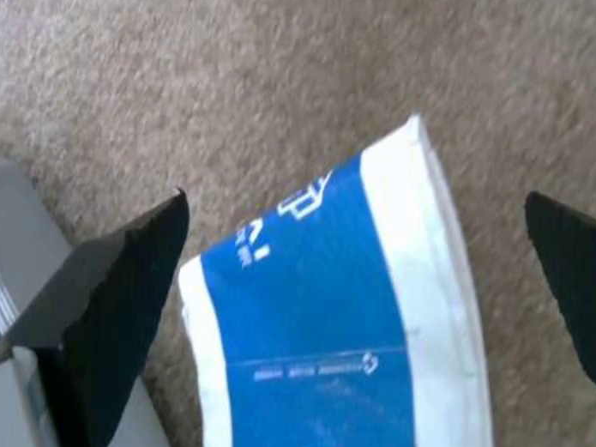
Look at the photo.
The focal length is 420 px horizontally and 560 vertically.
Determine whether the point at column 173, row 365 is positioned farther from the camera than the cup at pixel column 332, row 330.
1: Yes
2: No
1: Yes
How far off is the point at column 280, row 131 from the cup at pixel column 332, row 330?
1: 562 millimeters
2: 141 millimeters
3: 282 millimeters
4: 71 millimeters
4: 71 millimeters
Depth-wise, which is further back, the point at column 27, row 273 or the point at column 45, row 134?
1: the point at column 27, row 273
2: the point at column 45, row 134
2: the point at column 45, row 134
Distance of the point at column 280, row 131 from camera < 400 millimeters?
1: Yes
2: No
1: Yes
